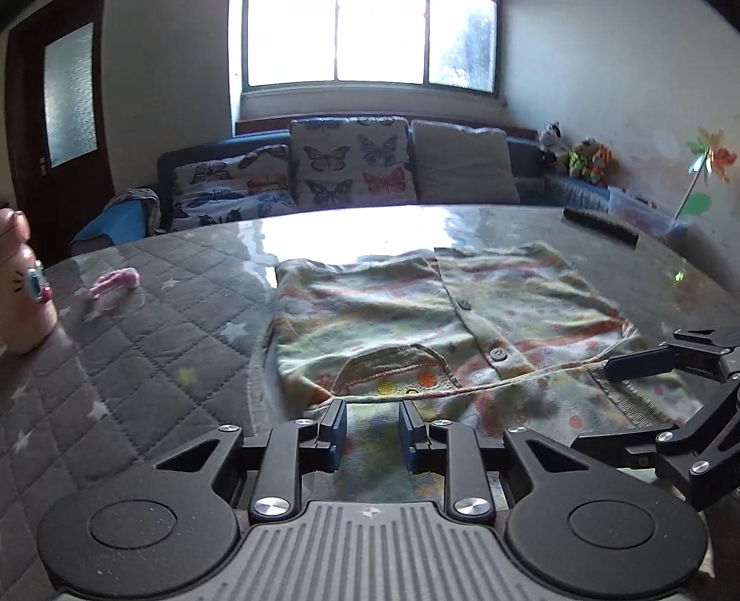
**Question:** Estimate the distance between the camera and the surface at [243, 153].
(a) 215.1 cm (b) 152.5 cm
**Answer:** b

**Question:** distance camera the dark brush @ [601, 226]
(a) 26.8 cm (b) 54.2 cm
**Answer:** b

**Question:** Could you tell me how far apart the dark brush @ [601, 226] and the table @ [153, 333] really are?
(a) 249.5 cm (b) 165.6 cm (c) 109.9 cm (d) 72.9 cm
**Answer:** d

